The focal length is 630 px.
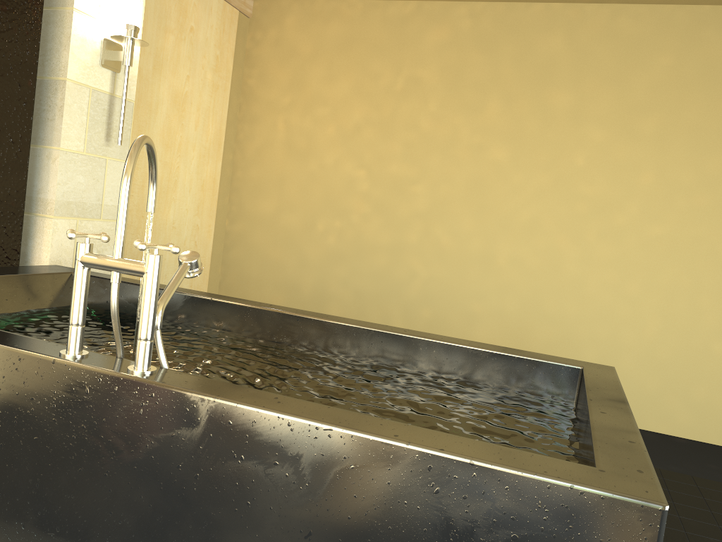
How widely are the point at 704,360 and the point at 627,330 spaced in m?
0.47

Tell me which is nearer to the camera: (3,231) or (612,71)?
(3,231)

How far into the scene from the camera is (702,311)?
3864mm

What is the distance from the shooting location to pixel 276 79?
15.5 ft

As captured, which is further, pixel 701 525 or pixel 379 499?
pixel 701 525

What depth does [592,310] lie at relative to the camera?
4.06 m

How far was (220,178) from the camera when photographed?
4725 mm

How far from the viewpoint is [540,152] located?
4144 mm

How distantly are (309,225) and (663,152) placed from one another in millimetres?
2435

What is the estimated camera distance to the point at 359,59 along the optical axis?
14.8 feet

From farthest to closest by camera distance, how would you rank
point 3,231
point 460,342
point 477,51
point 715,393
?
point 477,51
point 715,393
point 3,231
point 460,342

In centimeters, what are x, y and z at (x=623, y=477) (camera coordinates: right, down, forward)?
(40, 33, 96)

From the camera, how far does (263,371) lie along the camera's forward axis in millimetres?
1748

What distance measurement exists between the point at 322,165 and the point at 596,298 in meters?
2.13

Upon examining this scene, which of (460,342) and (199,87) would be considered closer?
(460,342)

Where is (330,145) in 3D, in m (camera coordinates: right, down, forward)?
(-0.23, -0.85, 4.61)

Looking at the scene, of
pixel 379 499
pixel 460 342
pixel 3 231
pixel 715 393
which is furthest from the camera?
pixel 715 393

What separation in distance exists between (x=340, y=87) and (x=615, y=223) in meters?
2.13

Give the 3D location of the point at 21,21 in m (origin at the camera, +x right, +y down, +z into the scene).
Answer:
(-1.38, -0.98, 2.55)

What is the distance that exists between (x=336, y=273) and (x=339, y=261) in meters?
0.09

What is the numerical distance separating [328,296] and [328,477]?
11.8ft

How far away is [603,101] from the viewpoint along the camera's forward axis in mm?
4014

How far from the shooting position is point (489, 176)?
167 inches
